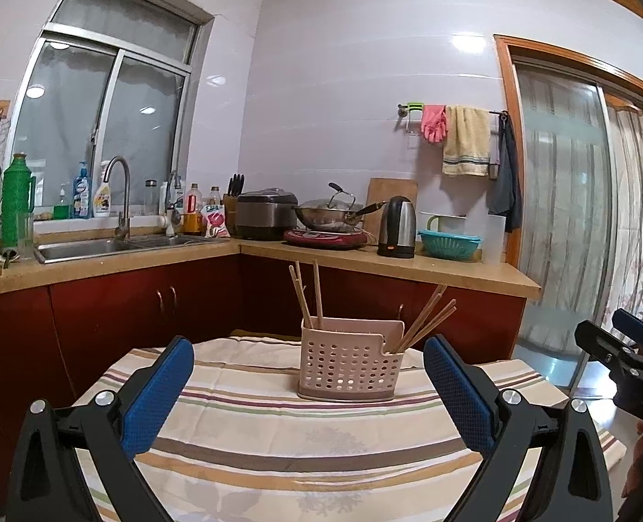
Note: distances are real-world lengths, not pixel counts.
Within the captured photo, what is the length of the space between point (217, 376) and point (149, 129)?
155.7 centimetres

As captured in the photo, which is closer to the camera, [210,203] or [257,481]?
[257,481]

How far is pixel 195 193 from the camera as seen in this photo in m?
1.328

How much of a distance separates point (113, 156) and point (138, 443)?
5.441 feet

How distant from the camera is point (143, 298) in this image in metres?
0.749

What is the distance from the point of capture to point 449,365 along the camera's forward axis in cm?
9.2

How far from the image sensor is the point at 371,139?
1.429m

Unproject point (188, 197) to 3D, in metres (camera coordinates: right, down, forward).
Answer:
(-0.691, -0.334, 1.314)

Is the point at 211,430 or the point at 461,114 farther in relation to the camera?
the point at 461,114

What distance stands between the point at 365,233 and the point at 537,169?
1.145 meters

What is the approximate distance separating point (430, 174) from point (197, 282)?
1.197 meters

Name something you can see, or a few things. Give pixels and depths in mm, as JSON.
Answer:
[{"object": "L-shaped counter", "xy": [382, 269], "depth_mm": 892}, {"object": "kettle", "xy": [398, 226], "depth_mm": 1012}, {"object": "wok", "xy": [328, 215], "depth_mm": 1185}, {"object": "pink perforated utensil holder", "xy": [348, 363], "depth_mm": 461}, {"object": "striped tablecloth", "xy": [291, 466], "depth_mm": 311}, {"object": "teal basket", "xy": [448, 244], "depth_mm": 1065}]

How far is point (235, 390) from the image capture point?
0.475 meters

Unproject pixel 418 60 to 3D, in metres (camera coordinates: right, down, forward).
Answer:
(0.571, -1.143, 1.225)

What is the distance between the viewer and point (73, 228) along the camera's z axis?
88.0 cm

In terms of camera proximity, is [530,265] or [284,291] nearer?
[284,291]

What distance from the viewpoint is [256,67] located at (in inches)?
67.15

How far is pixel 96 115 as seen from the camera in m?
0.959
